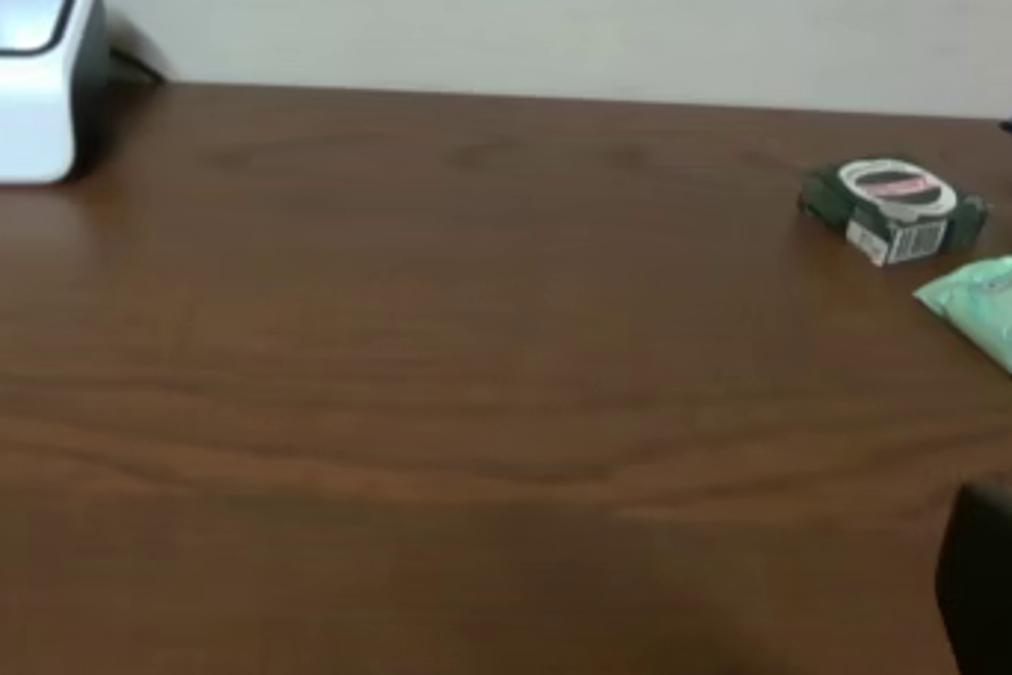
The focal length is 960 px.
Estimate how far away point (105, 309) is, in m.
0.409
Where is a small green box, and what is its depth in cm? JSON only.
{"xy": [903, 214], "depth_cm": 45.4}
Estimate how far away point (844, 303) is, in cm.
42.5
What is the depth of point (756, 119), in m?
0.590
